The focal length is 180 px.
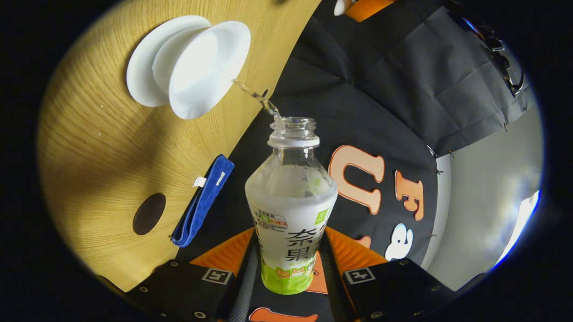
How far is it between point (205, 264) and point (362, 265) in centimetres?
9.0

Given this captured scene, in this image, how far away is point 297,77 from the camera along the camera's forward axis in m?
0.643

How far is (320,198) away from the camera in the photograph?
84 millimetres

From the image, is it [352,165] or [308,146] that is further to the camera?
[352,165]

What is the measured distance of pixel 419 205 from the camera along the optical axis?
2.359 feet

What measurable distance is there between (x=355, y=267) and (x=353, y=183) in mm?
601

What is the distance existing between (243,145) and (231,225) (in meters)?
0.323

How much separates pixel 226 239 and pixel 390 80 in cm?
104.8

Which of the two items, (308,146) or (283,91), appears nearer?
(308,146)

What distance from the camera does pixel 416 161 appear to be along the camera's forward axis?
79.3 centimetres

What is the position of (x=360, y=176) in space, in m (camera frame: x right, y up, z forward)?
(0.304, -0.077, 0.648)

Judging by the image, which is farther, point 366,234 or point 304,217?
point 366,234

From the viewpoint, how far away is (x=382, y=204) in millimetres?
634

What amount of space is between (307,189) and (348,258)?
58 millimetres

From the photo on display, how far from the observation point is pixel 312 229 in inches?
3.60

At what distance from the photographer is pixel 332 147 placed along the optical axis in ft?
2.145

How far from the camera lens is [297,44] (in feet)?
1.994

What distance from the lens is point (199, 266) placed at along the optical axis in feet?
0.218

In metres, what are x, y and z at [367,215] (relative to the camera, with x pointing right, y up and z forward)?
(0.321, -0.250, 0.596)

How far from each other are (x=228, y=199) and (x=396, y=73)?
100.6 centimetres

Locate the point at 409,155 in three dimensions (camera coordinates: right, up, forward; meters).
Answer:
(0.687, 0.028, 0.774)
